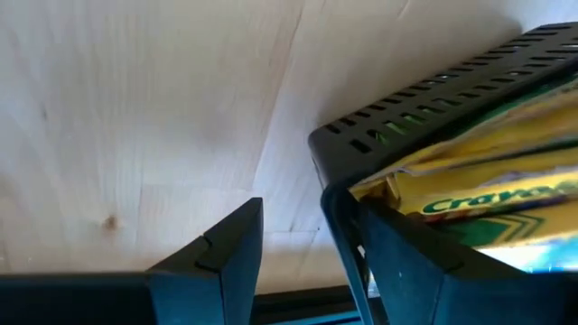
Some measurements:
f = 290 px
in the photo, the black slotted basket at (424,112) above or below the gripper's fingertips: above
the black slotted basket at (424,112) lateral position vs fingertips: 3.8 centimeters to the right
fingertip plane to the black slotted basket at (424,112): 0.7 centimeters
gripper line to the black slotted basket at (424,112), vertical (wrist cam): 3.6 centimeters up
